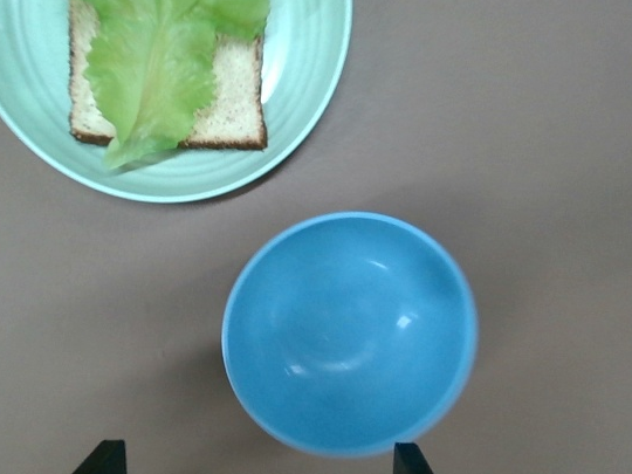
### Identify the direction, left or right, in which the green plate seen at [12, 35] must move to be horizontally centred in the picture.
Right.

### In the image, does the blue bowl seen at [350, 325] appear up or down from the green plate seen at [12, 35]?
Down.

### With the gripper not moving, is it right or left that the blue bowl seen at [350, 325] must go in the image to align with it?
Left.

